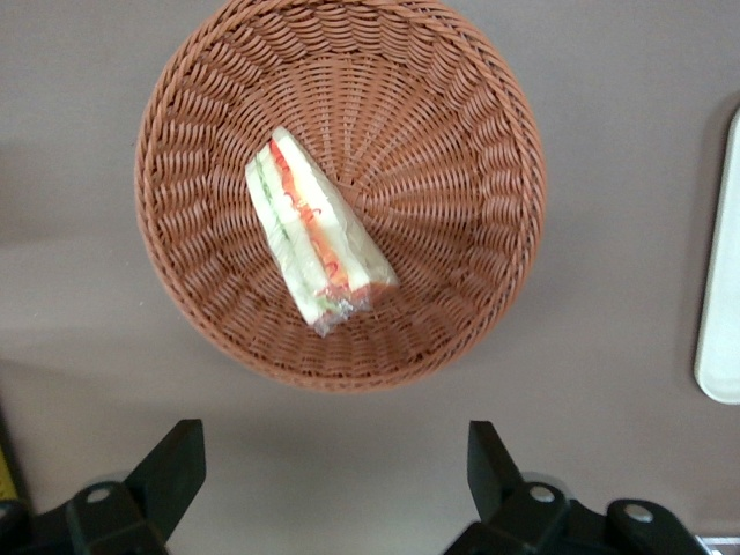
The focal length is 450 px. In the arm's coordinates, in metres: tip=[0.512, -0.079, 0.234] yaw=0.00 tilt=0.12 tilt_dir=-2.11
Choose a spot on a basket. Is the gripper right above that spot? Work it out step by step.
Basket: at (394, 91)
Spot straight below the gripper: (374, 272)
Offset right in the image ≈ 0.018 m
Offset up in the image ≈ 0.141 m
Image right, in the arm's axes = (cos(yaw), sin(yaw)) = (cos(0.00), sin(0.00)) = (1.000, 0.000)
Image up, in the arm's axes = (-sin(yaw), cos(yaw)) = (0.000, 1.000)
Move = offset right * image right + offset up * image up = 0.018 * (1.000, 0.000) + 0.141 * (0.000, 1.000) = (0.018, 0.141) m
Target = tip + move = (0.512, -0.079) + (0.018, 0.141) = (0.530, 0.062) m
Distance to move = sqrt(0.018^2 + 0.141^2) = 0.142 m
Lined up (within 0.02 m)? 0.142 >= 0.02, so no
